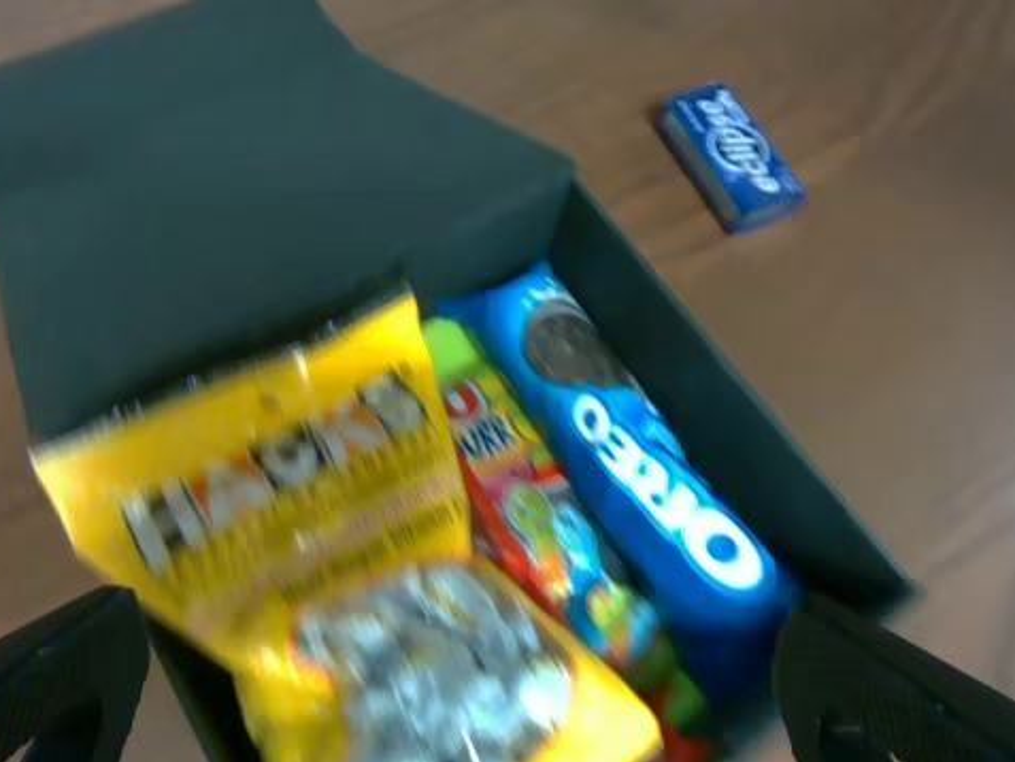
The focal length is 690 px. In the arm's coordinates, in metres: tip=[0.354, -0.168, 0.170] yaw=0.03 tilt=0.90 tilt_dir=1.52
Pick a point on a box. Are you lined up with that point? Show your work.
Box: pixel (218, 171)
Spot straight below the gripper: (414, 666)
Offset right in the image: about -0.086 m
Offset up in the image: about 0.195 m
Image right, in the arm's axes = (cos(yaw), sin(yaw)) = (cos(0.03), sin(0.03)) = (1.000, 0.030)
Image up, in the arm's axes = (-sin(yaw), cos(yaw)) = (-0.030, 1.000)
Move = offset right * image right + offset up * image up = -0.086 * (1.000, 0.030) + 0.195 * (-0.030, 1.000) = (-0.092, 0.192) m
New position = tip + move = (0.354, -0.168) + (-0.092, 0.192) = (0.262, 0.024) m
Length of the move = sqrt((-0.092)^2 + 0.192^2) = 0.213 m
Lined up (within 0.02 m)? 0.213 >= 0.02, so no
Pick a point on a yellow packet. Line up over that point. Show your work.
Yellow packet: pixel (264, 503)
Spot straight below the gripper: (414, 666)
Offset right in the image: about -0.043 m
Offset up in the image: about 0.041 m
Image right, in the arm's axes = (cos(yaw), sin(yaw)) = (cos(0.03), sin(0.03)) = (1.000, 0.030)
Image up, in the arm's axes = (-sin(yaw), cos(yaw)) = (-0.030, 1.000)
Move = offset right * image right + offset up * image up = -0.043 * (1.000, 0.030) + 0.041 * (-0.030, 1.000) = (-0.044, 0.040) m
New position = tip + move = (0.354, -0.168) + (-0.044, 0.040) = (0.310, -0.128) m
Length of the move = sqrt((-0.044)^2 + 0.040^2) = 0.059 m
Lined up before moving (within 0.02 m)? 0.059 >= 0.02, so no
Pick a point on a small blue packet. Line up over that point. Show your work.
Small blue packet: pixel (745, 181)
Spot straight below the gripper: (414, 666)
Offset right in the image: about 0.159 m
Offset up in the image: about 0.224 m
Image right, in the arm's axes = (cos(yaw), sin(yaw)) = (cos(0.03), sin(0.03)) = (1.000, 0.030)
Image up, in the arm's axes = (-sin(yaw), cos(yaw)) = (-0.030, 1.000)
Move = offset right * image right + offset up * image up = 0.159 * (1.000, 0.030) + 0.224 * (-0.030, 1.000) = (0.152, 0.229) m
New position = tip + move = (0.354, -0.168) + (0.152, 0.229) = (0.506, 0.061) m
Length of the move = sqrt(0.152^2 + 0.229^2) = 0.275 m
Lined up before moving (within 0.02 m)? 0.275 >= 0.02, so no
